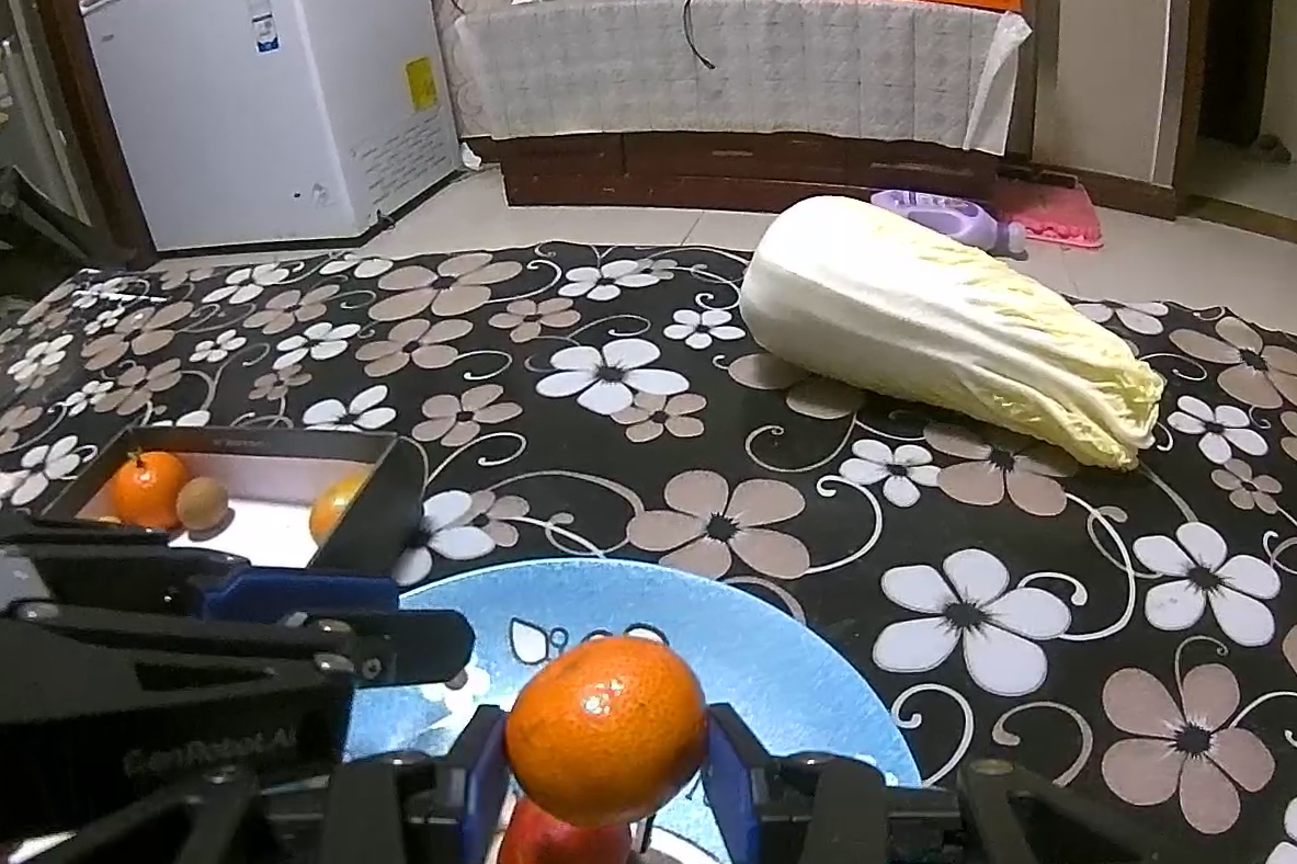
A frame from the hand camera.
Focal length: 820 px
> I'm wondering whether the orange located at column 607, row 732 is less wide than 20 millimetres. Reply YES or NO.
NO
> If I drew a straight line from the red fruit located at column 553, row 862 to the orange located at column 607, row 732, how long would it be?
around 86 millimetres
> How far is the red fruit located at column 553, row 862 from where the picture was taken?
around 191 millimetres
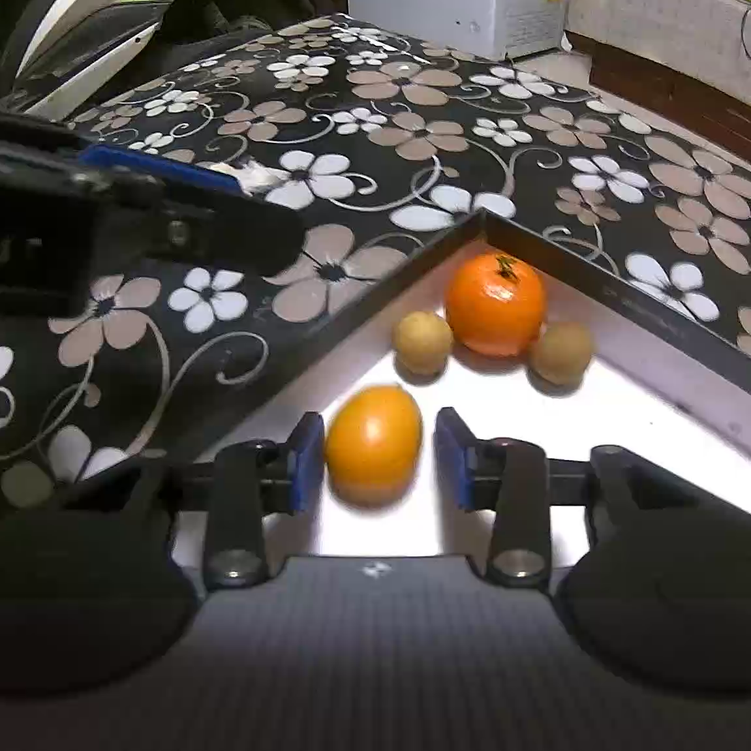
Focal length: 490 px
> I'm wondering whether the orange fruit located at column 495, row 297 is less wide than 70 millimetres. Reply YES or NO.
YES
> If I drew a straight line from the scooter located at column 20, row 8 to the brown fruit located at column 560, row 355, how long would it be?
around 1145 millimetres
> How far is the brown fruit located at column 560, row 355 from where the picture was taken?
around 173 millimetres
